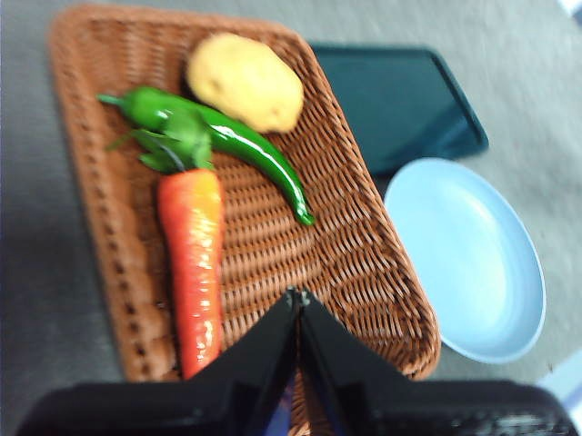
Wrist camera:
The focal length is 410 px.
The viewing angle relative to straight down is 36 degrees.
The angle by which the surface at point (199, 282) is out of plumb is 80 degrees.
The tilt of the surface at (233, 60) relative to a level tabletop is 23 degrees.
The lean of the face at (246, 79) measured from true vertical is 57 degrees.
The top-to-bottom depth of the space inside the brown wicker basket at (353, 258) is 2.0 in.
